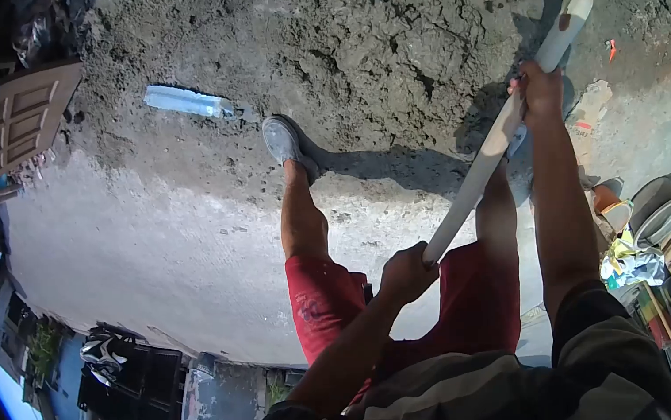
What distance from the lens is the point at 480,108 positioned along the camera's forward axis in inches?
28.13

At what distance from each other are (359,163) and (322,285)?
22.06 inches

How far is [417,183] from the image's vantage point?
3.369ft

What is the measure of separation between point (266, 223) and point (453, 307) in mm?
883

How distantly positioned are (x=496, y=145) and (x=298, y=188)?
0.583m

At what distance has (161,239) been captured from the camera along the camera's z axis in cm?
135.3

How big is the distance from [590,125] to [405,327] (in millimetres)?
1579

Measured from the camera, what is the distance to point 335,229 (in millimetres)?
1215

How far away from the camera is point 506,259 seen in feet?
1.879

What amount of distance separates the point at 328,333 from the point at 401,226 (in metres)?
0.779

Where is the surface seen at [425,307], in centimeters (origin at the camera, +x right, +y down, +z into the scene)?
(58.3, 65.4, 166.9)

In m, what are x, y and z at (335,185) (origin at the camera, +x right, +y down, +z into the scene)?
(-0.002, -0.092, 1.046)

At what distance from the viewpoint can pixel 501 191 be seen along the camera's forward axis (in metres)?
0.763

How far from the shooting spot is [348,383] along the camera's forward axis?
378 mm

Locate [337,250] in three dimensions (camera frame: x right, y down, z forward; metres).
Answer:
(0.008, 0.193, 1.313)

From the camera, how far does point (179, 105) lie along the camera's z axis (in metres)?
0.804

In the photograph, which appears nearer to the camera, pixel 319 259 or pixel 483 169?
pixel 483 169

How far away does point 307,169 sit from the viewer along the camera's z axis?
0.913 meters

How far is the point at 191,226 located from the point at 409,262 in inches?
46.67
